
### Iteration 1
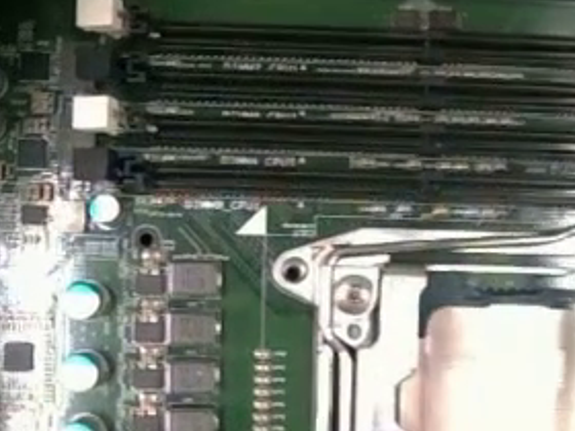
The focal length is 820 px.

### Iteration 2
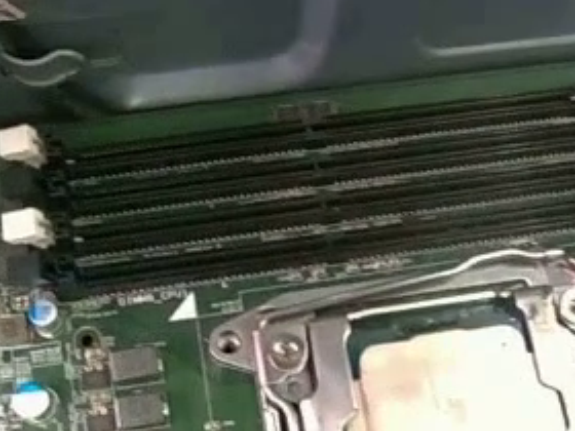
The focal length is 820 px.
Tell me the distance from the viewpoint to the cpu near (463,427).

It's 17.8 cm away.

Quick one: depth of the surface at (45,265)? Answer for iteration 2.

Depth: 18.0 cm.

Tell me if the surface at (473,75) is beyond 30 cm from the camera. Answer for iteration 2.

No.

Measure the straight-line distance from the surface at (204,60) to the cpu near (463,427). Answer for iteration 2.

Roughly 10.7 cm.

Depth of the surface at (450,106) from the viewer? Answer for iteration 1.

The surface at (450,106) sits about 18.3 cm away.

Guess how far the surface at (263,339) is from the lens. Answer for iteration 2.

The surface at (263,339) sits about 18.8 cm away.

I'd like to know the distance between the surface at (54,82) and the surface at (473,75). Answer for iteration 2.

roughly 10.7 cm

